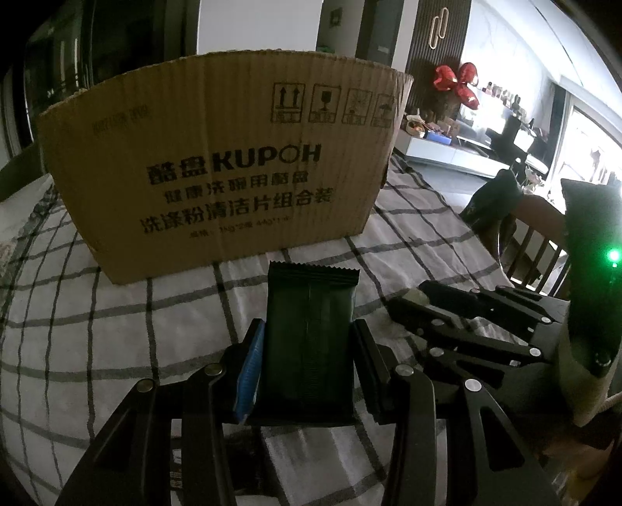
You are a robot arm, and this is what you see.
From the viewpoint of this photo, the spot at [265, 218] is 16.4cm away.
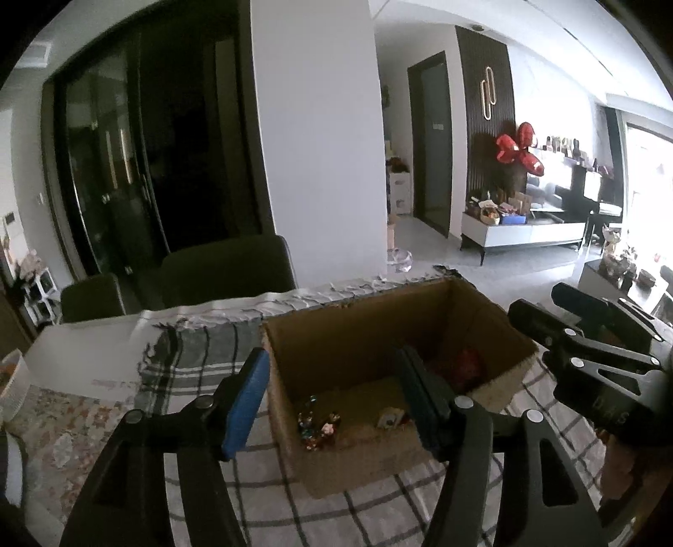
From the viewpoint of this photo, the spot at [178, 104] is 96.5cm away.
